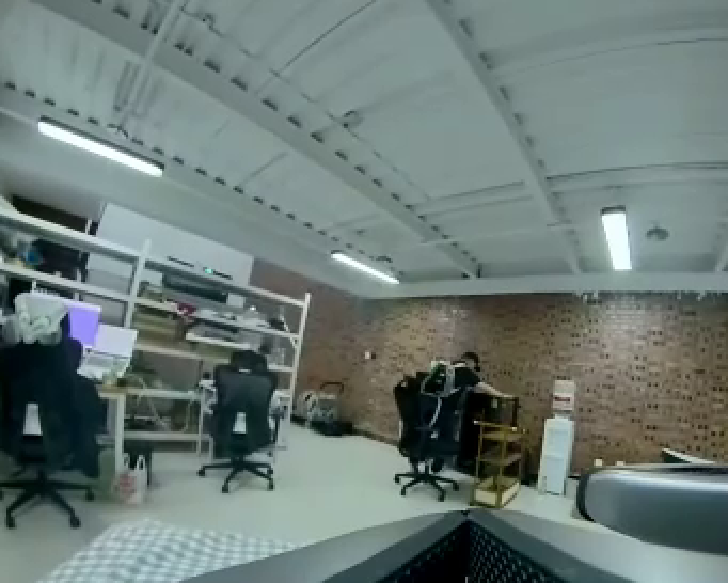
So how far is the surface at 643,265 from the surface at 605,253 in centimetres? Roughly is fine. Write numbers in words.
Sixty-two centimetres
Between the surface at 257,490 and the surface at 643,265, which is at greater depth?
The surface at 643,265
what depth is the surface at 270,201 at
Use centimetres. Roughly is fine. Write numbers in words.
Three hundred ninety-two centimetres
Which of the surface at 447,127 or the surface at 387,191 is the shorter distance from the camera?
The surface at 447,127
